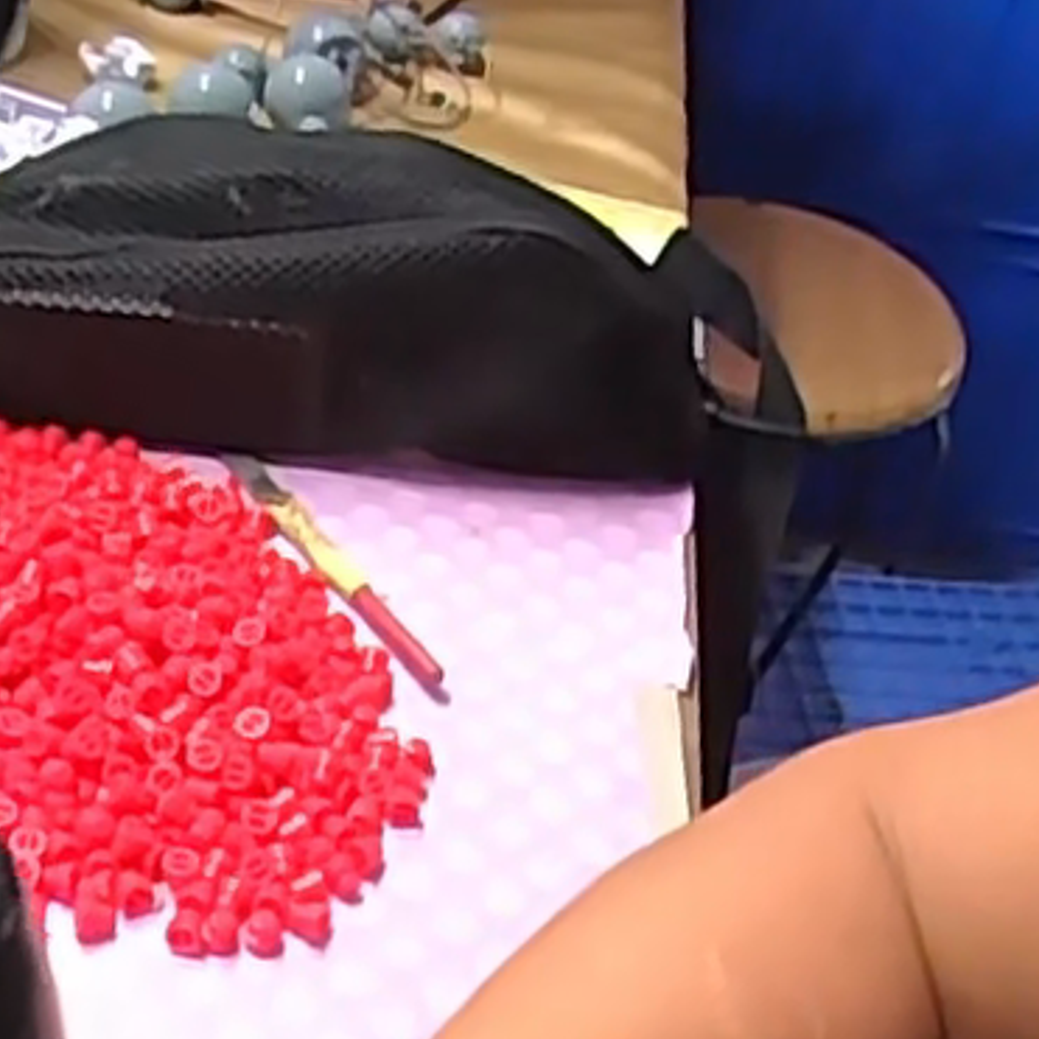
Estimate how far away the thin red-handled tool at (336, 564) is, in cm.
54.7
